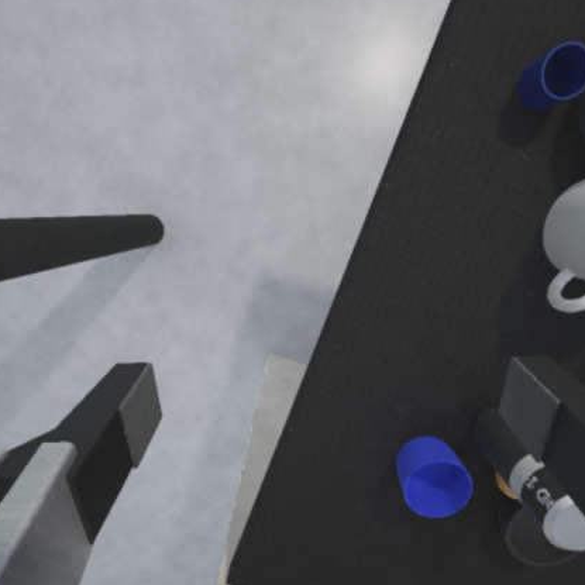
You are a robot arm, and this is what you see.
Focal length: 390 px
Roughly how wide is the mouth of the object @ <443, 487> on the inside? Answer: ~6 centimeters
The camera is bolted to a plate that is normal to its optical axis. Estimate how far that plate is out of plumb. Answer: ~78°
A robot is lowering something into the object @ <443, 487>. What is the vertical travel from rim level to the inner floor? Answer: ~4 centimeters
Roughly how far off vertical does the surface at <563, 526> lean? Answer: ~90°
